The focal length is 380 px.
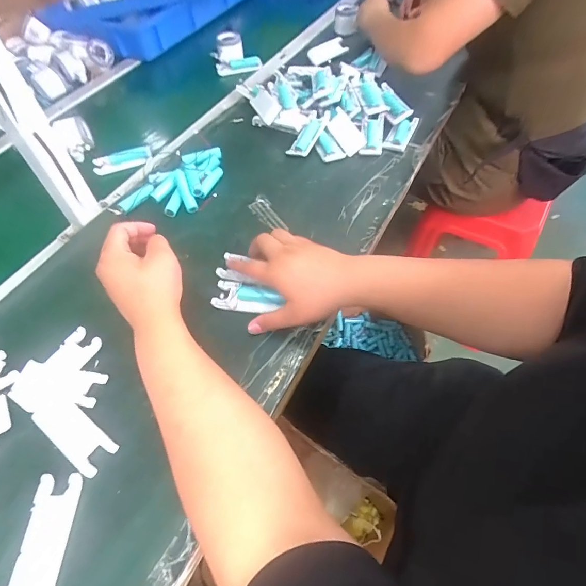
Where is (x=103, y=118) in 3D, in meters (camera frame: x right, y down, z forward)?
(-0.483, -0.442, 0.974)

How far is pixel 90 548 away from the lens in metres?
0.341

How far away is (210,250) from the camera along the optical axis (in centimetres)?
55.2

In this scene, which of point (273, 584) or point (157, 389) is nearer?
point (273, 584)

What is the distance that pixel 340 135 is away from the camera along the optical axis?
0.689 meters

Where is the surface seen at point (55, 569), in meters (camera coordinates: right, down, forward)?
(-0.216, 0.252, 0.328)

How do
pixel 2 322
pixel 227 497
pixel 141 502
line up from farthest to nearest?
pixel 2 322 > pixel 141 502 > pixel 227 497

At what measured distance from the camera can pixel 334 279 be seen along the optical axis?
0.431 m

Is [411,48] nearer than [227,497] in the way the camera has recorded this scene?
No

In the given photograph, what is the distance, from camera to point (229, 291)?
1.646 feet

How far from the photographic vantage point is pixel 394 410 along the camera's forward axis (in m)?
0.550

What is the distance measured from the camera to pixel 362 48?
0.954 meters

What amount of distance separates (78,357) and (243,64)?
0.773 metres

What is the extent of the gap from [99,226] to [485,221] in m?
0.869

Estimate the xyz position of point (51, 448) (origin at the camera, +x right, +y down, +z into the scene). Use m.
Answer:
(-0.254, 0.164, 0.385)

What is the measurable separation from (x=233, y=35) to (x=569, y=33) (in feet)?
2.181

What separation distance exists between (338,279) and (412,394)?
240mm

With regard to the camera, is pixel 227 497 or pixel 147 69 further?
pixel 147 69

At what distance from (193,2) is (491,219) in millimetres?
967

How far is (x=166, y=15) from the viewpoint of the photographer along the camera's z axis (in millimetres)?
1030

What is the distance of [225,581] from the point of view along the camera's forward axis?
0.275 metres

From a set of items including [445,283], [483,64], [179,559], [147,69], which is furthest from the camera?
[147,69]

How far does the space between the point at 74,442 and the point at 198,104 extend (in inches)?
38.29
